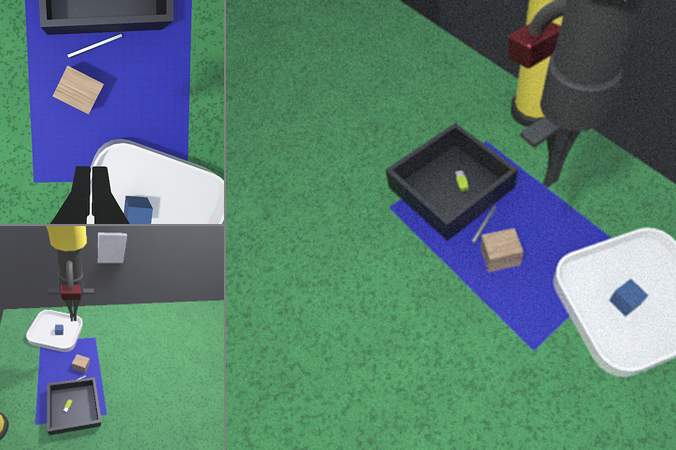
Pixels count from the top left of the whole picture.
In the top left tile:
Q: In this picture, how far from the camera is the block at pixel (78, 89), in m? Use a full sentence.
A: The distance from the camera to the block at pixel (78, 89) is 0.294 metres.
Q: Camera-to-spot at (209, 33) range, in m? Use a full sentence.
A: The camera sees the spot at (209, 33) at a depth of 0.339 metres.
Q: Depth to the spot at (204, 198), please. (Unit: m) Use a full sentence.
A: The scene depth at the spot at (204, 198) is 0.363 metres.
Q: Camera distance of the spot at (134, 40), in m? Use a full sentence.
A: From where the picture was taken, the spot at (134, 40) is about 0.331 metres away.
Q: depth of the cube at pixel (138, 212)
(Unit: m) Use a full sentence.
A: Measured from the camera, the cube at pixel (138, 212) is 0.324 metres away.
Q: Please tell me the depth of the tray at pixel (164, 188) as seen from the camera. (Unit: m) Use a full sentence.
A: The picture puts the tray at pixel (164, 188) at a depth of 0.356 metres.
